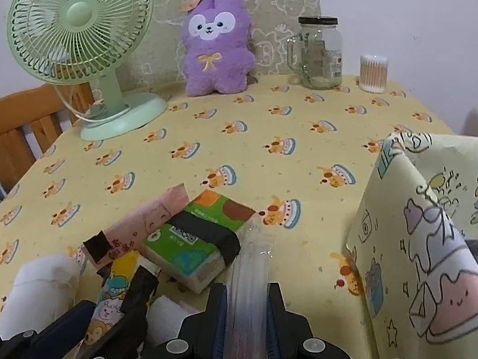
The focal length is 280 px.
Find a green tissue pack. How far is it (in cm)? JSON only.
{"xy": [195, 246], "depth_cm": 18.4}
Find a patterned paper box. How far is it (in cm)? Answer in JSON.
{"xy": [428, 255], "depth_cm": 8.4}
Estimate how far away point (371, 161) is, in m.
0.280
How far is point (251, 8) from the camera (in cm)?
45.6
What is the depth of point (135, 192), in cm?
28.1
